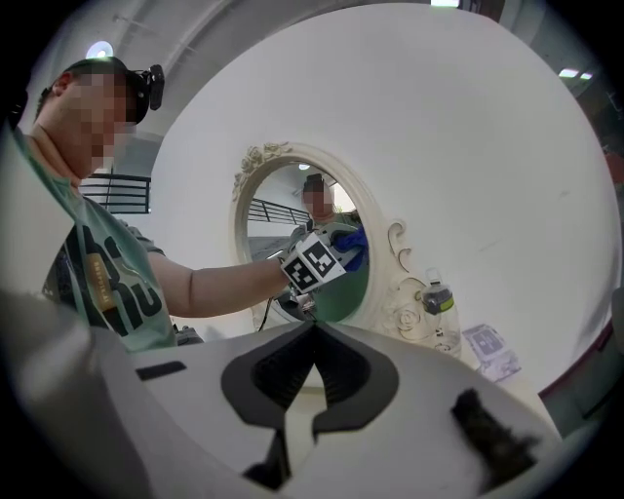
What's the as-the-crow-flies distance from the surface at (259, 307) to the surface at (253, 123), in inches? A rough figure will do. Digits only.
28
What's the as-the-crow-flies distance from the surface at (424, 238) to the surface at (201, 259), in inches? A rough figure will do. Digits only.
36
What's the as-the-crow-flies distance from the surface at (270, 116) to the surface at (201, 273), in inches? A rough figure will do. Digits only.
22
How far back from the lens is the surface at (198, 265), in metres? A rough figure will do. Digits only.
0.68
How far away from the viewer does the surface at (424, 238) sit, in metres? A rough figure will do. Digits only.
0.28
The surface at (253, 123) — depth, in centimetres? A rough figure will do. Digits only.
44
